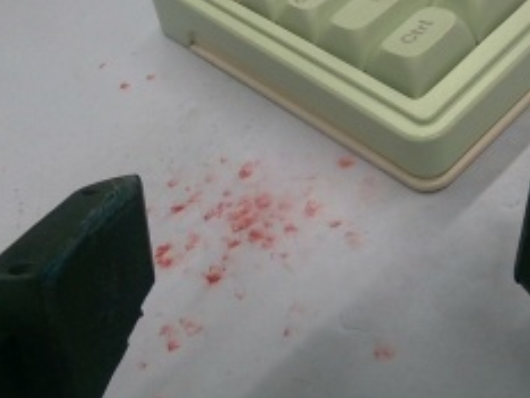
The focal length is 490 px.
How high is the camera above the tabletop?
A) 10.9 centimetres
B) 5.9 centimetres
A) 10.9 centimetres
